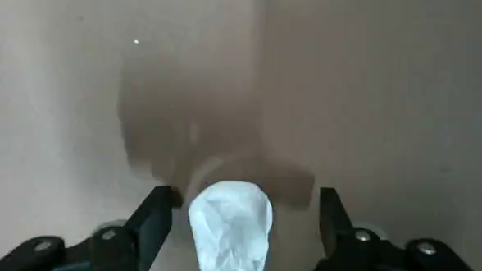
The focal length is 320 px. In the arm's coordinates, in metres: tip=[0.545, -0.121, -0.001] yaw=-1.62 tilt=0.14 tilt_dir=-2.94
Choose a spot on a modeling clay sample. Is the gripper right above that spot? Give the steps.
Modeling clay sample: pixel (231, 231)
Where the gripper would land: (246, 198)
Offset right in the image ≈ -0.007 m
Offset up in the image ≈ -0.008 m
Image right, in the arm's axes = (cos(yaw), sin(yaw)) = (cos(-1.62), sin(-1.62)) = (-0.049, -0.999)
Image up, in the arm's axes = (-sin(yaw), cos(yaw)) = (0.999, -0.049)
Move = offset right × image right + offset up × image up = -0.007 × (-0.049, -0.999) + (-0.008) × (0.999, -0.049) = (-0.008, 0.007) m
Goal = tip + move = (0.545, -0.121) + (-0.008, 0.007) = (0.537, -0.114) m
Length of the move = √((-0.008)² + 0.007²) = 0.011 m
Lined up (within 0.02 m)? 0.011 < 0.02, so yes
